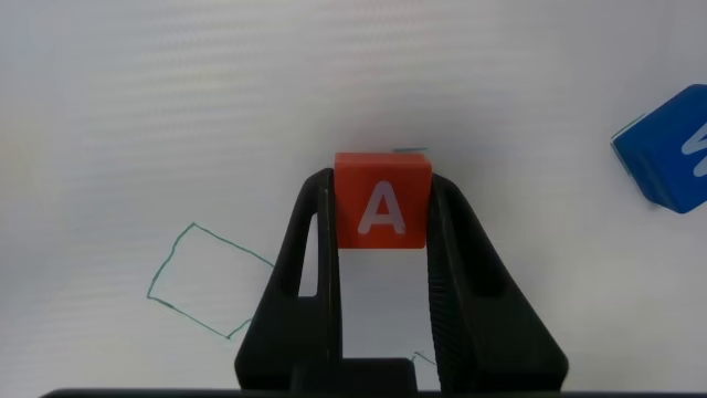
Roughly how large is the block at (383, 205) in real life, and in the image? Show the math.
Actual size ≈ 3.1 cm
Opposite edges: (383, 153), (383, 248)
Size in the image = 248 - 153 = 95 px
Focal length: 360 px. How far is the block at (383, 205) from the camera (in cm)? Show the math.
Depth = focal length * actual size / size in the image = 360 * 3.1 / 95 = 11.7 cm
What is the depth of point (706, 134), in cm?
10.9
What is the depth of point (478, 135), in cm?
12.2
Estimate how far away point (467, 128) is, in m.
0.121
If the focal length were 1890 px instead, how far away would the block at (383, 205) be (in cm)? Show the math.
Depth = focal length * actual size / size in the image = 1890 * 3.1 / 95 = 61.7 cm
